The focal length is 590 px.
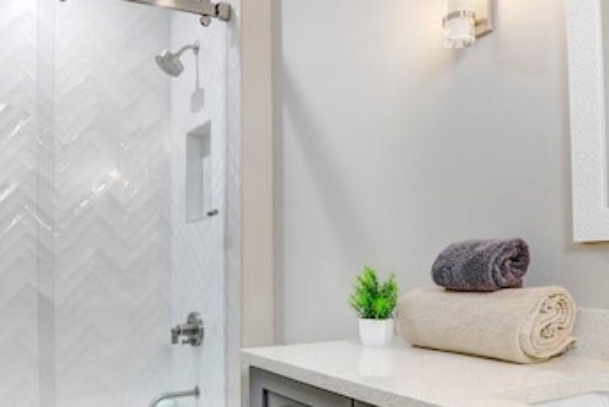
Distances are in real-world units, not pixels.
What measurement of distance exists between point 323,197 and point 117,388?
1.45m

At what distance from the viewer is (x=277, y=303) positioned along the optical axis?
2344mm

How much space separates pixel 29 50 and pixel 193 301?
141 cm

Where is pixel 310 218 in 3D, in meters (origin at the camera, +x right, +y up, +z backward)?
(0.02, -0.06, -2.18)

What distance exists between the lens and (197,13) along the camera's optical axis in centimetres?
263

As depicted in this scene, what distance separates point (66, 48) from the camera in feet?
8.96

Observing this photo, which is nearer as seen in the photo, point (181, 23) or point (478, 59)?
point (478, 59)

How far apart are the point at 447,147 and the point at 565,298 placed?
536 mm

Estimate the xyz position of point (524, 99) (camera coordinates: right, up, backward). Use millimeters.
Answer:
(497, 231, -1450)

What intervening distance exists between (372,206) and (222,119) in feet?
3.21

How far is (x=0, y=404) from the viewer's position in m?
2.47

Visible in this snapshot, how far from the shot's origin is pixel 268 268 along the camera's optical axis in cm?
236

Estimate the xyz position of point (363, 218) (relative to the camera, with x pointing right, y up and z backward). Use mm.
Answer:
(183, -53, -1914)

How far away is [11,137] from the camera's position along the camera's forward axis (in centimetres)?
267

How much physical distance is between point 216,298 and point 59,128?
1.11 meters

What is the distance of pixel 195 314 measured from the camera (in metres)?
2.69

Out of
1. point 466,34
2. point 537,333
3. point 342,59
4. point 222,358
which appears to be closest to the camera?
point 537,333

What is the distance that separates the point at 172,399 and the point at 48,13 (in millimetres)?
1833

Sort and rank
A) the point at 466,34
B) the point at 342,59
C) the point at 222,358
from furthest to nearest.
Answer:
the point at 222,358, the point at 342,59, the point at 466,34

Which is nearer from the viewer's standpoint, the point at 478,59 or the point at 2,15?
the point at 478,59

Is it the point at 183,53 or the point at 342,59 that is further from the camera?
the point at 183,53

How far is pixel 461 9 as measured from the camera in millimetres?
1535

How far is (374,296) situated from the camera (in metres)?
1.56
